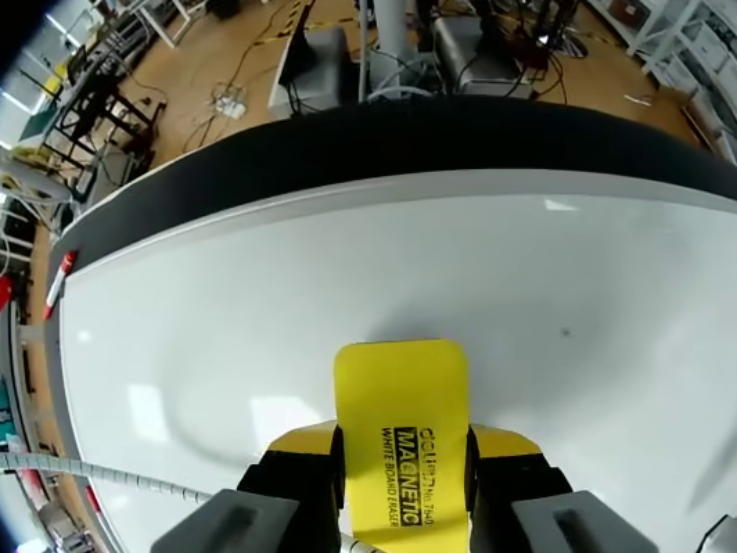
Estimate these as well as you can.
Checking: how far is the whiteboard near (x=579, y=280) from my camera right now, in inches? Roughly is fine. 5 inches.
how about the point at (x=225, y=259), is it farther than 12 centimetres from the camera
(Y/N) Y.
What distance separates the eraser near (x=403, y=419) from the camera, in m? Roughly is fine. 0.09 metres.
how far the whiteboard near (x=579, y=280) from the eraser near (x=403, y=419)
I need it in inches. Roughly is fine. 5 inches.
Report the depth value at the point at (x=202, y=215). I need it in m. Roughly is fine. 0.17 metres.
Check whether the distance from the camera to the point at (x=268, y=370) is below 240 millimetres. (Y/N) Y.
